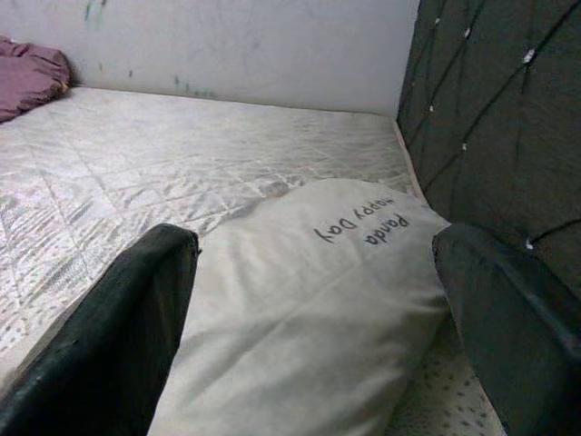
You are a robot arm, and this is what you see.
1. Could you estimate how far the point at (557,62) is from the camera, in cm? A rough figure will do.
40 centimeters
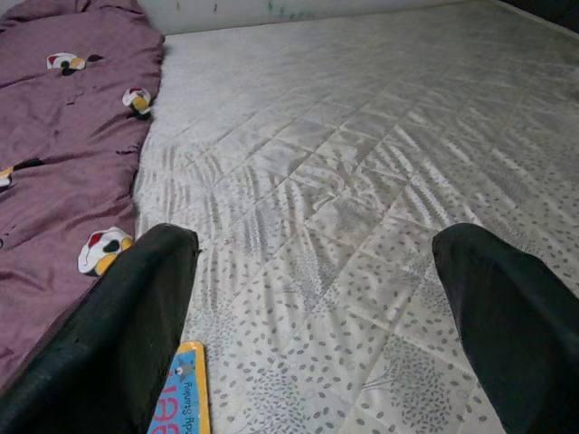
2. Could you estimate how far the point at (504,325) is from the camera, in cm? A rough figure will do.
7 centimeters
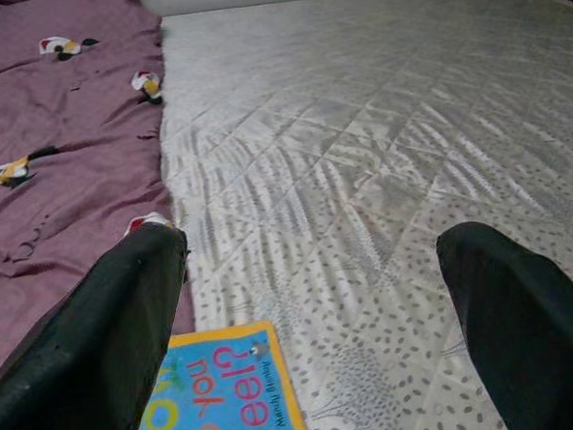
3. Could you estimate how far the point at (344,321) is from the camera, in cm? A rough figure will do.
44 centimeters
